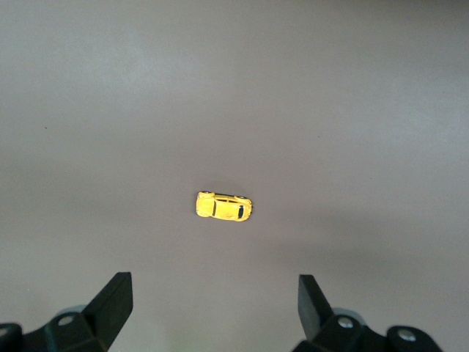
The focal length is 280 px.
Q: Going 600 millimeters along the direction the fingers point: short of the yellow beetle car still?
A: No
